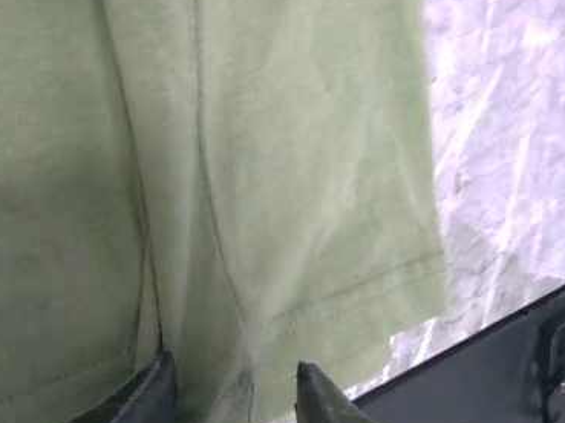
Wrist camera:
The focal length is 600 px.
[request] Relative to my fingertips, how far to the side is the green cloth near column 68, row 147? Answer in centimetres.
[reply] Left 4.0cm.
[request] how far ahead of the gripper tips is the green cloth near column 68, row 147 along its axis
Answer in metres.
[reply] About 0.038m.
